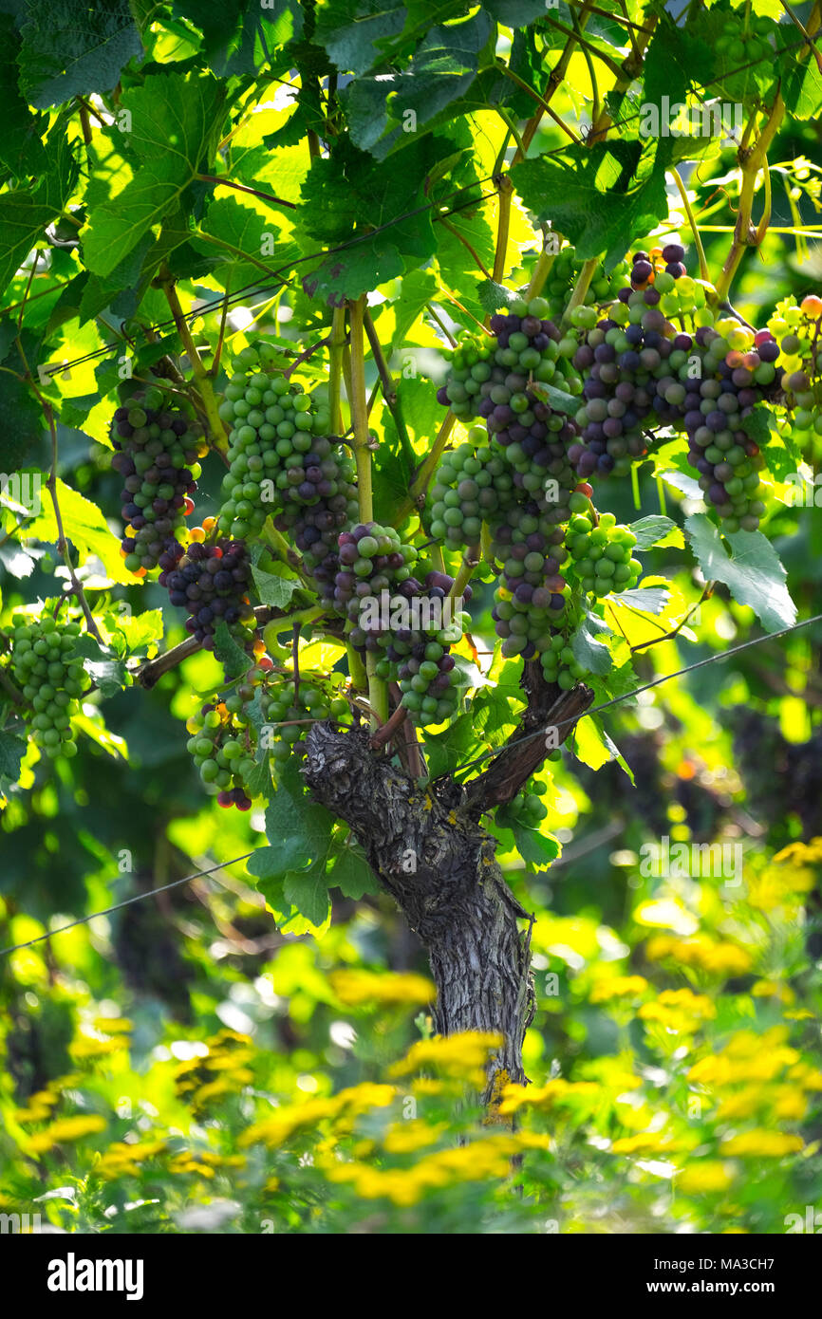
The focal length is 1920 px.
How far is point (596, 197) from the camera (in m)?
1.075
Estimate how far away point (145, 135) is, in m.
1.115
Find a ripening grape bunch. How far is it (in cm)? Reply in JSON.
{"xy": [284, 466], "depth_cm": 117.5}
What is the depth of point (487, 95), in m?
1.089
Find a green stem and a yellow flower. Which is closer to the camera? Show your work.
Green stem: pixel (359, 410), depth ~ 121.1 cm
Yellow flower: pixel (450, 1054), depth ~ 109.5 cm
Depths: 109.5 < 121.1
Answer: yellow flower
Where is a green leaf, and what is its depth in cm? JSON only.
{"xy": [162, 161], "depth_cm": 111.8}
